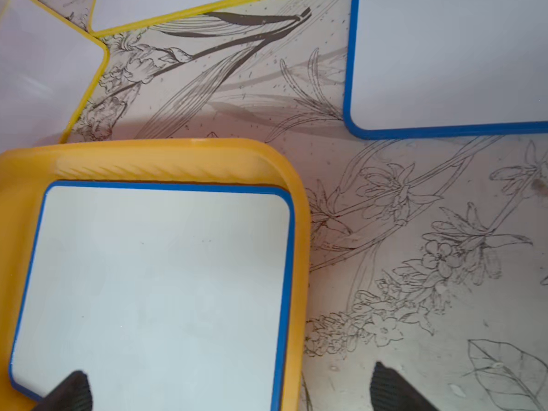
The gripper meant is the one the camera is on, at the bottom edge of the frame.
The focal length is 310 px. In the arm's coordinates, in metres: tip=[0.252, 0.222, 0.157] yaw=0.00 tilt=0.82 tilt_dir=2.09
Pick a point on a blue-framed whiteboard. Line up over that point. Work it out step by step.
Blue-framed whiteboard: at (110, 318)
Where the gripper would land: (304, 348)
Gap right in the image ≈ -0.202 m
Gap up in the image ≈ 0.002 m
Image right, in the arm's axes = (cos(yaw), sin(yaw)) = (cos(0.00), sin(0.00)) = (1.000, 0.000)
Image up, in the arm's axes = (-sin(yaw), cos(yaw)) = (0.000, 1.000)
Move = gap right * image right + gap up * image up = -0.202 * (1.000, 0.000) + 0.002 * (0.000, 1.000) = (-0.202, 0.002) m
Target = tip + move = (0.252, 0.222) + (-0.202, 0.002) = (0.050, 0.224) m
Length of the move = sqrt((-0.202)^2 + 0.002^2) = 0.202 m
Lined up before moving (within 0.02 m)? 0.202 >= 0.02, so no
